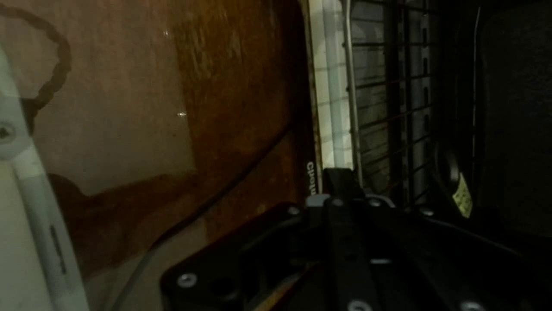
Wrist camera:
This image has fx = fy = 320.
- point (497, 48) minus point (287, 13) depth (centimetres): 12.1
- point (150, 80) minus point (74, 107) depth (centimetres): 2.1
- distance camera to point (241, 33) (centimetres): 19.1
- lens-to-point (183, 248) distance (centimetres): 17.4
